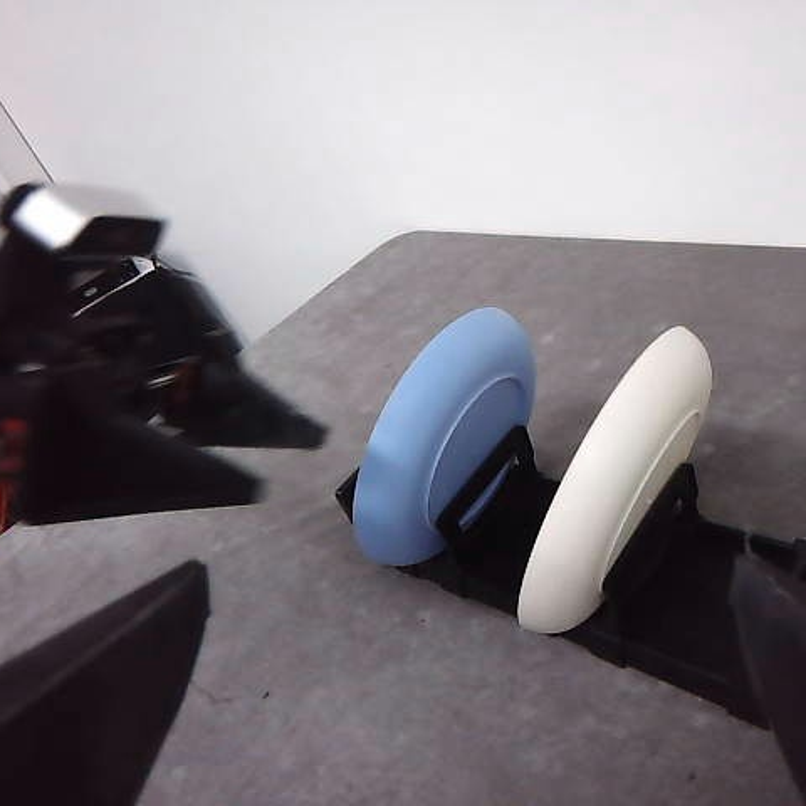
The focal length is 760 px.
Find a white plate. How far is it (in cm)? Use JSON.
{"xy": [625, 472], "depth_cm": 36.6}
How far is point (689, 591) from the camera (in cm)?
48.6
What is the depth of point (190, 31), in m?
1.16
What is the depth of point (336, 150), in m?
1.13
